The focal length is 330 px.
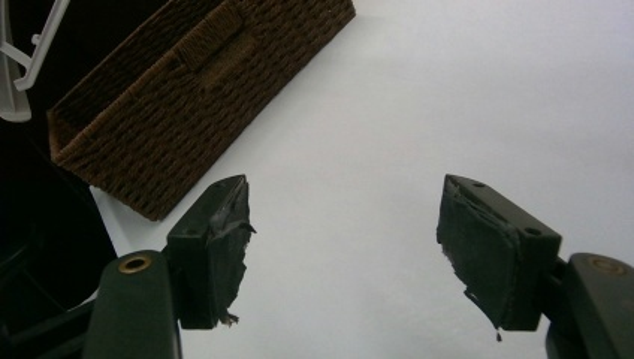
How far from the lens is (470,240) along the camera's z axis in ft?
0.288

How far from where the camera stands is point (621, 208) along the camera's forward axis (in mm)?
169

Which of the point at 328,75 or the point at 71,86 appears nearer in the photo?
the point at 328,75

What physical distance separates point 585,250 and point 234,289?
0.585 ft

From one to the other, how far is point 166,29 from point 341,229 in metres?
0.483

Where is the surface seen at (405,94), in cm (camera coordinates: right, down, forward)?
(8.3, -7.8, 30.0)

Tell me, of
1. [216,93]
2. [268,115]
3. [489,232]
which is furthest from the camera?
[268,115]

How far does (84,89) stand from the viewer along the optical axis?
1.611ft

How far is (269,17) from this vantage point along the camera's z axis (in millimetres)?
369

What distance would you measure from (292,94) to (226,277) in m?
0.339

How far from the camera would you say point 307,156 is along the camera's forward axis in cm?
31.7

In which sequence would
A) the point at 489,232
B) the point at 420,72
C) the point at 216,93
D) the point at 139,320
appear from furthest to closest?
the point at 216,93, the point at 420,72, the point at 489,232, the point at 139,320

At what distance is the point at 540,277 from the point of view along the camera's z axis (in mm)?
71

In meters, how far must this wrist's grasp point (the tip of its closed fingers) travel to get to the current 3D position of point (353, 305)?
0.123

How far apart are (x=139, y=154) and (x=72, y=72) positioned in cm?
97.3

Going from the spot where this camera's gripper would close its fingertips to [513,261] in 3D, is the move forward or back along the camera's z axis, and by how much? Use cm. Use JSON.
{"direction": "back", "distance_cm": 4.1}

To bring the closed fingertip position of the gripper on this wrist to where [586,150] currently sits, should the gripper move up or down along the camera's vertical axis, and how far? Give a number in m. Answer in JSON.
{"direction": "up", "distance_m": 0.024}

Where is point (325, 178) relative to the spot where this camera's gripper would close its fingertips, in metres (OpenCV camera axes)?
(-0.001, -0.007, 0.176)

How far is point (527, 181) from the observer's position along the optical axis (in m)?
0.200

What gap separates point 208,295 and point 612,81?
0.274 meters

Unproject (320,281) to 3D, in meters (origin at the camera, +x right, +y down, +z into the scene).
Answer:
(0.003, 0.073, 0.230)

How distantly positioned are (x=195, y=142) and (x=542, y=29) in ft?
1.142

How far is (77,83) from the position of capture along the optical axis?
41.38 inches

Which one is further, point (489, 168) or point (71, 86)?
point (71, 86)

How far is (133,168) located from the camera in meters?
0.335

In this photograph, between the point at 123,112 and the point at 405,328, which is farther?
the point at 123,112

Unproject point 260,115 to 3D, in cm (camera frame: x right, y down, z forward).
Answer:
(-6.9, -7.8, 40.2)
